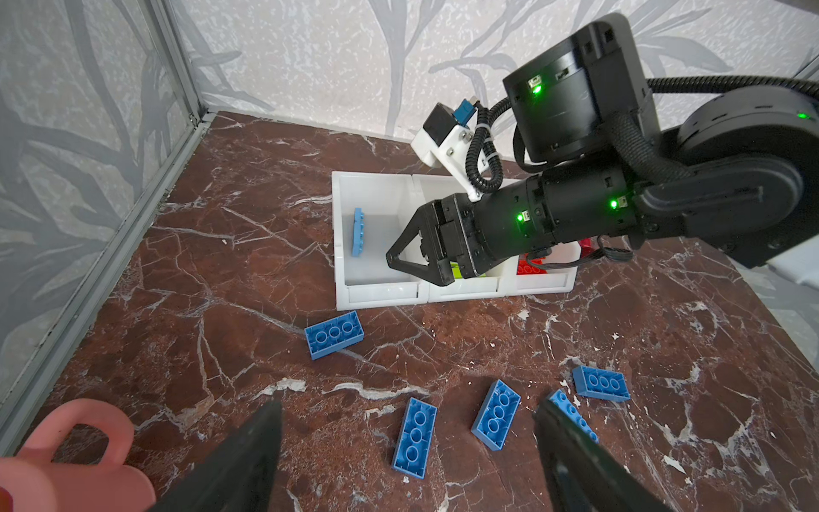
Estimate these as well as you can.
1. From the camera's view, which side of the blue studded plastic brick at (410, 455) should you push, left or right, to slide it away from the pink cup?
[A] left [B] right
A
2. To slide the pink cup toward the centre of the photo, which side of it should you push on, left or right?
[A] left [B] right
A
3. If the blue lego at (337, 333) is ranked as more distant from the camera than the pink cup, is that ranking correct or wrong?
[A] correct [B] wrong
A
